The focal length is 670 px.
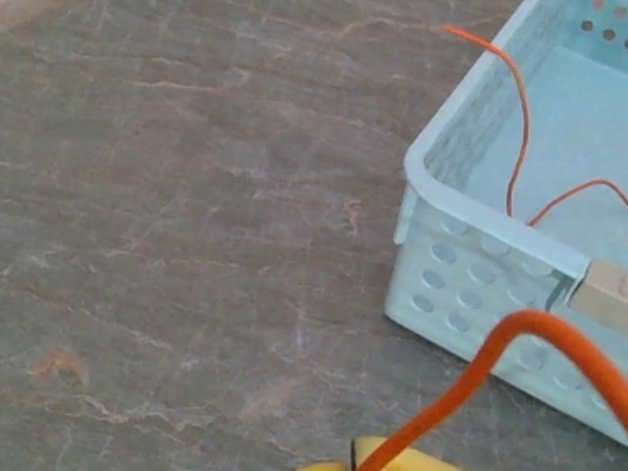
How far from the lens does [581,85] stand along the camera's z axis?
0.404 meters

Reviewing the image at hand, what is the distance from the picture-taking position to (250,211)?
0.304 m

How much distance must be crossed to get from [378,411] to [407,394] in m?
0.014

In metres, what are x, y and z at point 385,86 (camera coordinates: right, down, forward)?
(0.042, -0.086, 0.382)

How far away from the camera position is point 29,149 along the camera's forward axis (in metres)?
0.313

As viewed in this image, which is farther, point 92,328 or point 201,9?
point 201,9

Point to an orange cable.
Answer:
(552, 335)

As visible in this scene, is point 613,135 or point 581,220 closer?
point 581,220

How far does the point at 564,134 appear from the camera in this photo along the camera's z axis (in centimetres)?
36.8

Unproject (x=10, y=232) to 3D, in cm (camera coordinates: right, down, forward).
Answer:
(-12.5, -0.1, 28.0)

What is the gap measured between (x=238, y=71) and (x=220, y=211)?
10.9cm

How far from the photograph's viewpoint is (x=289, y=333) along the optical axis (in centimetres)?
26.3

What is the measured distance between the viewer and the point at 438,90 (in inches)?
15.27

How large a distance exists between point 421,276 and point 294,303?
0.195 ft

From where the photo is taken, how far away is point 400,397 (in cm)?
24.9

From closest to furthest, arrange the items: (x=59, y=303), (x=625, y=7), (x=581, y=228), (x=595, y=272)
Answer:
(x=595, y=272), (x=59, y=303), (x=581, y=228), (x=625, y=7)

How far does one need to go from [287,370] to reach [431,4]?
307mm

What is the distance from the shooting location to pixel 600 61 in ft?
1.389
